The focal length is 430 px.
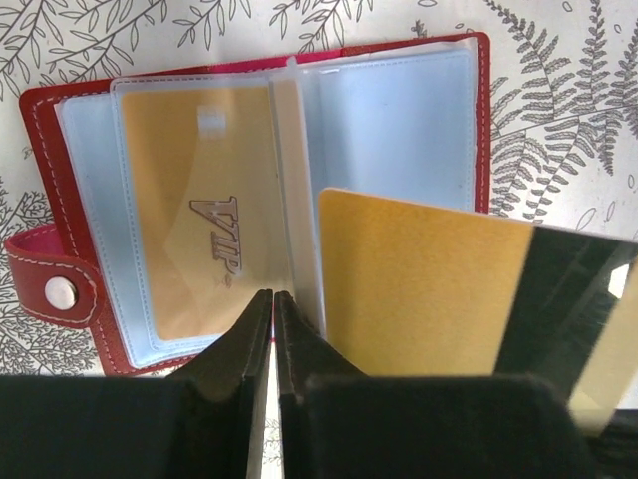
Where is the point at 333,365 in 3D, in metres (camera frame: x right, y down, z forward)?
(0.003, 0.024, 0.083)

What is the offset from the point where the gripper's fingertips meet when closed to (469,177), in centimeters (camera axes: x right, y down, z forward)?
(7.2, -4.4, 1.8)

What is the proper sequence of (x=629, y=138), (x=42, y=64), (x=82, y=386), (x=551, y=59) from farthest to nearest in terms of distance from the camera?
(x=629, y=138), (x=551, y=59), (x=42, y=64), (x=82, y=386)

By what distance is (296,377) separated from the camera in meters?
0.075

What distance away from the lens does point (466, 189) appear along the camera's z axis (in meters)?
0.167

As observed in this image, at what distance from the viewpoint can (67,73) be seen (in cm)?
12.4

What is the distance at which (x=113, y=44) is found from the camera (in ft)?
0.413

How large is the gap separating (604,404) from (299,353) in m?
0.053

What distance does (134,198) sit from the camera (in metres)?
0.132

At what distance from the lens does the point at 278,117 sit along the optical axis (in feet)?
0.450

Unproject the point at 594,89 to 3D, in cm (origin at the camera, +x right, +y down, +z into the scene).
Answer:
(11.1, -6.1, 18.3)

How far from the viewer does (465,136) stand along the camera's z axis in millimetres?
159

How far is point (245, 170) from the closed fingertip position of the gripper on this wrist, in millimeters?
45

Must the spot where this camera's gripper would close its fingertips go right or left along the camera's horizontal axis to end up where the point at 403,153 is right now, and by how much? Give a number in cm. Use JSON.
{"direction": "right", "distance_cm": 4.5}

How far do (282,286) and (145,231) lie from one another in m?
0.051

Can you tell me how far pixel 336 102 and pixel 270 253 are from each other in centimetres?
5.6

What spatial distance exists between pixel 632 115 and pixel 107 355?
0.768 ft

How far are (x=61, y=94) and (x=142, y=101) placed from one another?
0.023m

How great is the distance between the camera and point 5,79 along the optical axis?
0.120 meters

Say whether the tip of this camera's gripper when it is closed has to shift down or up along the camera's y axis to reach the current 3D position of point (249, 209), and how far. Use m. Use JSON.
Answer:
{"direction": "up", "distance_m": 0.031}

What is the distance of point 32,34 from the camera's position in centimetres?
11.9

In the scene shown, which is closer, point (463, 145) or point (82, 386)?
point (82, 386)

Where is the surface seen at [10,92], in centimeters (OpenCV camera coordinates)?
(-9.3, -4.5, 12.1)

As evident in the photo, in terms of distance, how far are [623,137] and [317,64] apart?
14.2 cm

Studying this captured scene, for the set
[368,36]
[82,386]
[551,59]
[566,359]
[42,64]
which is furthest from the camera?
[551,59]

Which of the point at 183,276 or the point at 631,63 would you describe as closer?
the point at 183,276

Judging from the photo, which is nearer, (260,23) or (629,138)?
(260,23)
